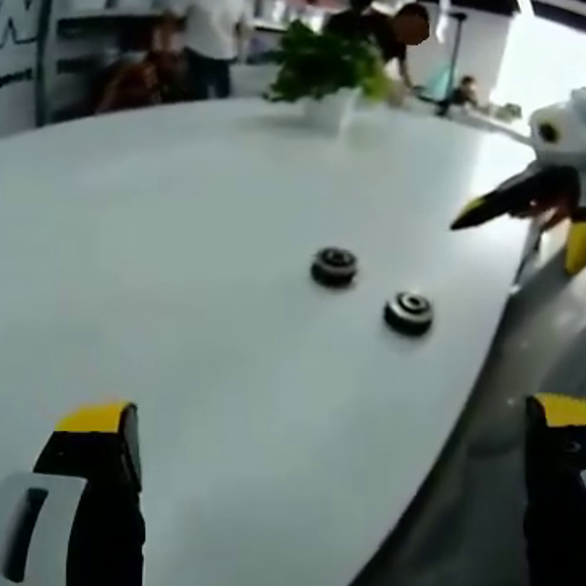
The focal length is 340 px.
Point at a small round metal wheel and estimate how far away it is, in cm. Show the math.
Position in the image: (407, 310)
Endpoints: (384, 309), (432, 318)
Apparent span = sqrt((432 - 384)^2 + (318 - 309)^2) = 49 px
Physical span ≈ 4.1 cm
Distance from the camera = focal length * physical span / apparent span = 340 * 4.1 / 49 = 28.4 cm
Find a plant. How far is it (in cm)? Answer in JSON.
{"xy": [322, 63], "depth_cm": 79.0}
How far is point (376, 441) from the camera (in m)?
0.185
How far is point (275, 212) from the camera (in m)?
0.431
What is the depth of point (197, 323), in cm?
24.8
